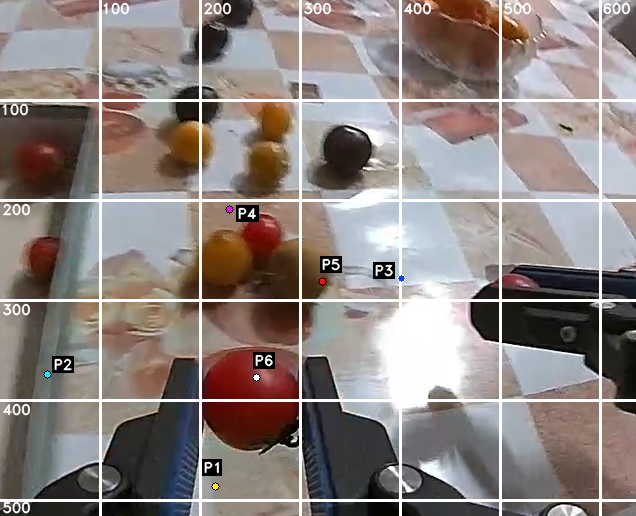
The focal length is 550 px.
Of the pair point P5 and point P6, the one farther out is point P5.
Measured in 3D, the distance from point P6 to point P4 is 155 mm.
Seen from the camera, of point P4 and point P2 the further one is point P4.
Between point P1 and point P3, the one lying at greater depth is point P3.
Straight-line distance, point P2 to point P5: 111 mm.
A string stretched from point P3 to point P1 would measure 125 mm.
